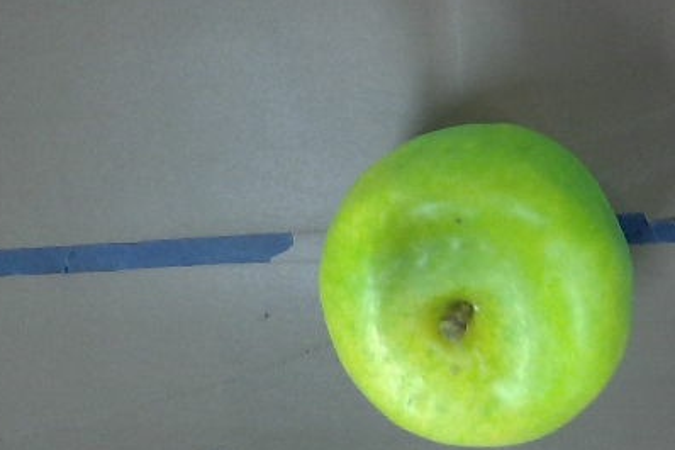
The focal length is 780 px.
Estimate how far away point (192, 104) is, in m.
0.24
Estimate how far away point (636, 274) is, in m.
0.23
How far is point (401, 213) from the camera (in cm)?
18.3
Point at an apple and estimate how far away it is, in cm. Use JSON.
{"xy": [474, 274], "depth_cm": 18.1}
